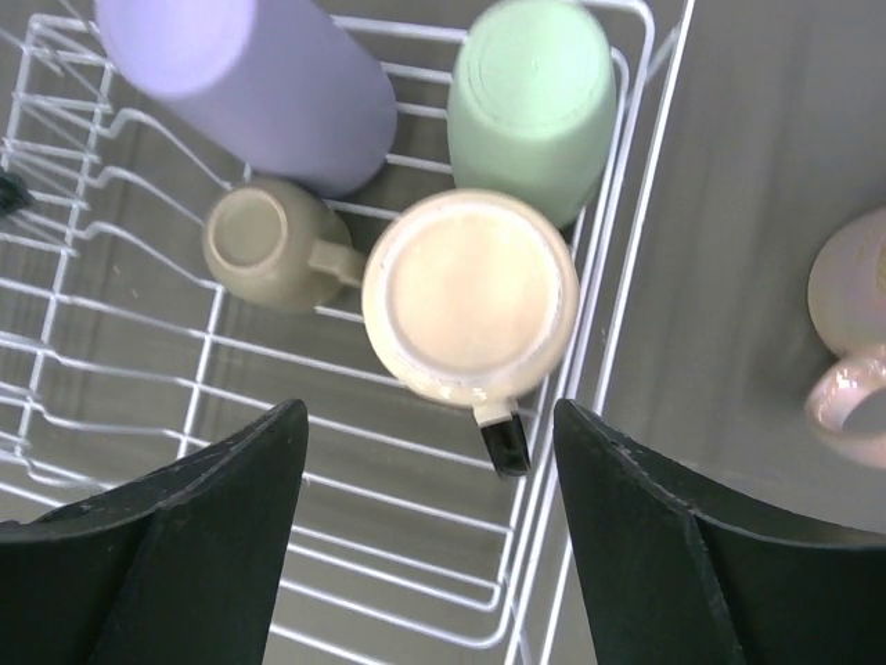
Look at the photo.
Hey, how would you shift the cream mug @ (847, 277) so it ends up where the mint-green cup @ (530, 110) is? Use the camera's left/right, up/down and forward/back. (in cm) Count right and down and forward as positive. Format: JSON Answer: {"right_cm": -15.3, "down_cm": -5.0, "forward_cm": -5.8}
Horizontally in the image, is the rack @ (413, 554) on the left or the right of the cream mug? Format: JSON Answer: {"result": "left"}
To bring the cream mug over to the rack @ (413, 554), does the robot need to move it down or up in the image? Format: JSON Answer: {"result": "down"}
